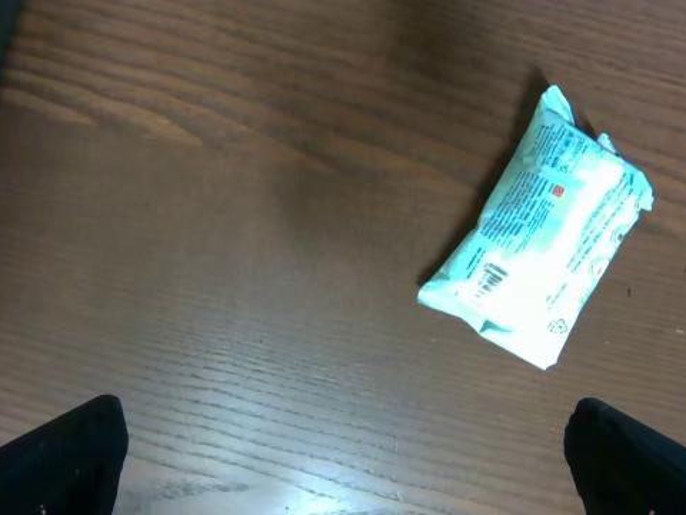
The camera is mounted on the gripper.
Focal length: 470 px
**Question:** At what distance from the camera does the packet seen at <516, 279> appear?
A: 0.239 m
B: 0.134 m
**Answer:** A

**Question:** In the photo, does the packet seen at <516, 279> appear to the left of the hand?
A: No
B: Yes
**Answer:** A

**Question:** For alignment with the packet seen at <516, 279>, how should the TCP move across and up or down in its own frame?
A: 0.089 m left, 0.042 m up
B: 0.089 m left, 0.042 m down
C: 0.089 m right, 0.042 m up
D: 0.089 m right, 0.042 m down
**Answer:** D

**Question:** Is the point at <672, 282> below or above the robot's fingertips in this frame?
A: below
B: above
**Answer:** B

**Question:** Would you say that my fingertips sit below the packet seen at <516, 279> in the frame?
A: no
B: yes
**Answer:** B

